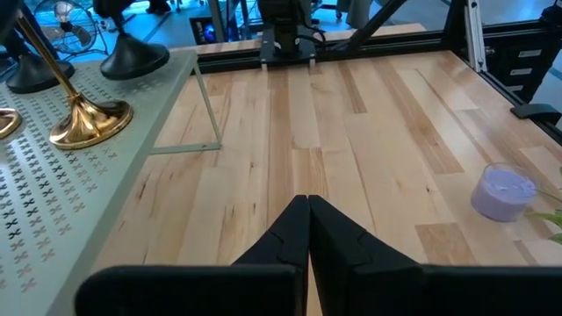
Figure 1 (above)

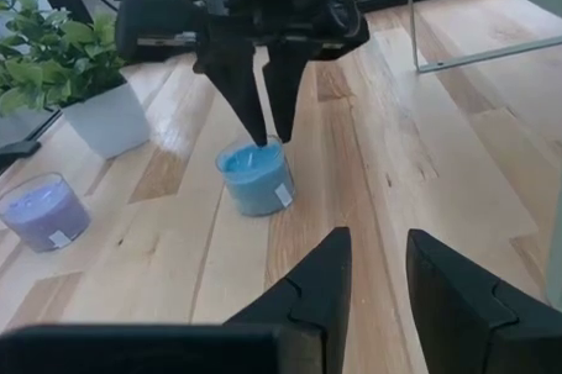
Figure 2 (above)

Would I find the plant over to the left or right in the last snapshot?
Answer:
Left.
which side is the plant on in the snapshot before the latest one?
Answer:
Right.
